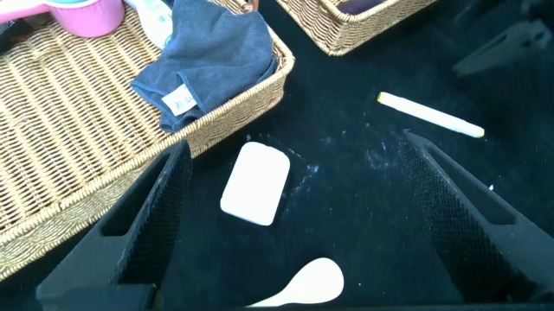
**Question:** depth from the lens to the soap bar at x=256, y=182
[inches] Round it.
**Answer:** About 12 inches.

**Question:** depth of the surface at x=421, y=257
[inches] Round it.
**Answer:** About 13 inches.

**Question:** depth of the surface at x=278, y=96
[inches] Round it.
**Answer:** About 14 inches.

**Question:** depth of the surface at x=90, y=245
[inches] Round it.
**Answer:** About 3 inches.

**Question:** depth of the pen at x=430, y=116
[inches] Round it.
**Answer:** About 15 inches.

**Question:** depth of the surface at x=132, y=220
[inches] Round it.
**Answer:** About 3 inches.

